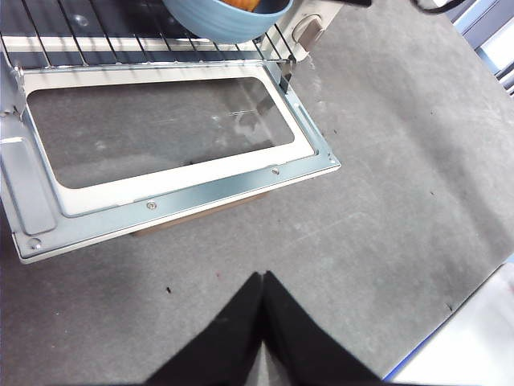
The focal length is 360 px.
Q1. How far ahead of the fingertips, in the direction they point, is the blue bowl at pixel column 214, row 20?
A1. Roughly 0.201 metres

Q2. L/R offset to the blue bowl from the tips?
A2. Left: 0.037 metres

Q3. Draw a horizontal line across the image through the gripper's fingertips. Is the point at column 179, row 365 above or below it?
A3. Below

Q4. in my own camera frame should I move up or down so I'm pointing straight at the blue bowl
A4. Up

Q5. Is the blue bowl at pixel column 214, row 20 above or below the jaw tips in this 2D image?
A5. Above

